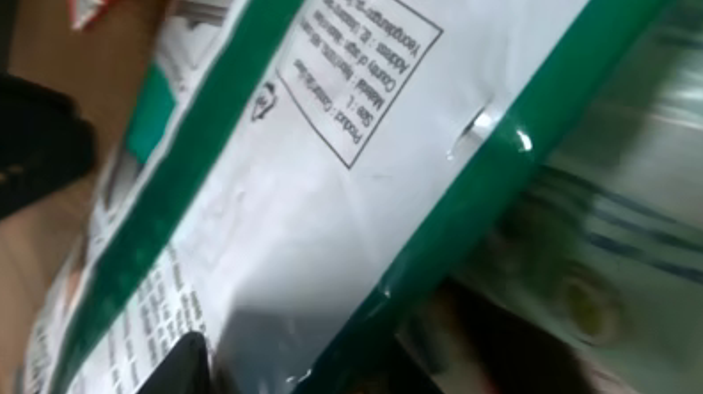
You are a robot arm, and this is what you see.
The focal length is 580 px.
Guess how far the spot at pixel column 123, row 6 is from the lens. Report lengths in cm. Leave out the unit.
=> 23.6
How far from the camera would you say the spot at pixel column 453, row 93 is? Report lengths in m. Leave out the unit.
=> 0.074
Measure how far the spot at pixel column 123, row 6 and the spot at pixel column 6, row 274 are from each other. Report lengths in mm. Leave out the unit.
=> 222
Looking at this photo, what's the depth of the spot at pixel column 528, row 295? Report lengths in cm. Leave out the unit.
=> 9.9
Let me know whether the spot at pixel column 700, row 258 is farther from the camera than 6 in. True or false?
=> False.
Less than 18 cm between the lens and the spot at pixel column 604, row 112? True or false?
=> True.
